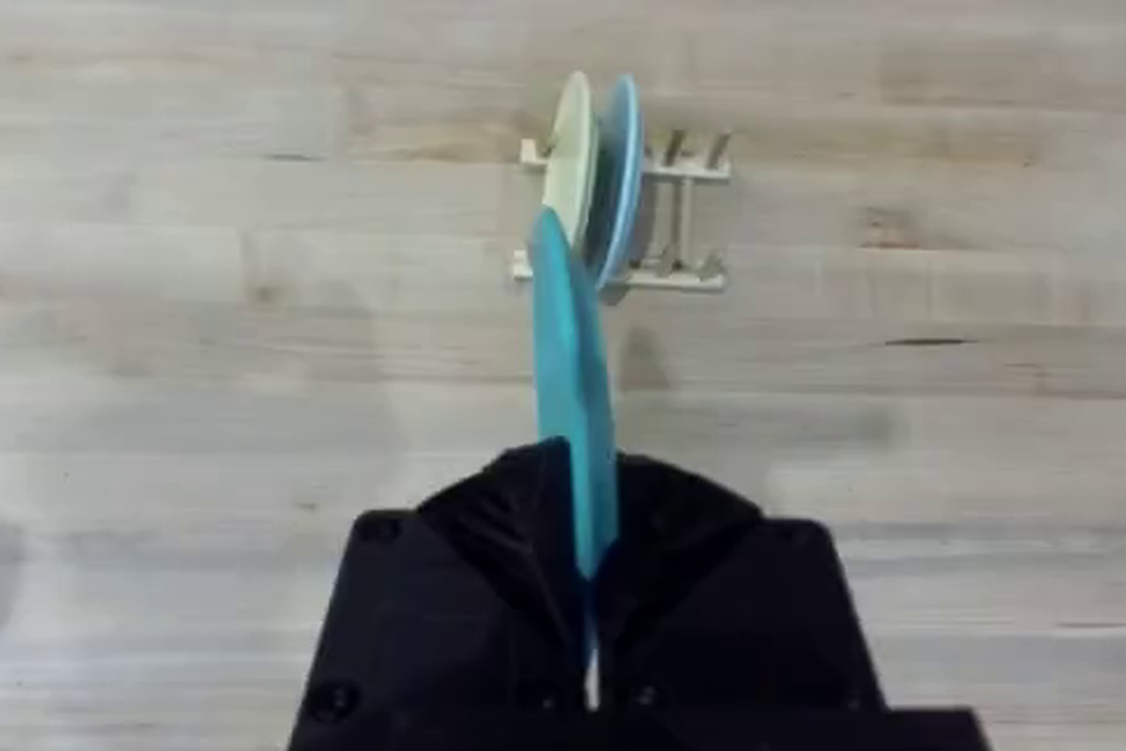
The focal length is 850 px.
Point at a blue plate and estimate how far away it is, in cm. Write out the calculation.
Position in the image: (619, 165)
Opposite edges: (603, 287), (630, 80)
Size in pixels = √((630 − 603)² + (287 − 80)²) = 209 px
True size ≈ 10.2 cm
Depth = focal length × true size ÷ size in pixels = 850 × 10.2 ÷ 209 = 41.5 cm
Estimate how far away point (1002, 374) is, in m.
0.524
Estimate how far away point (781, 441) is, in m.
0.517
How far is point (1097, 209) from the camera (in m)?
0.532
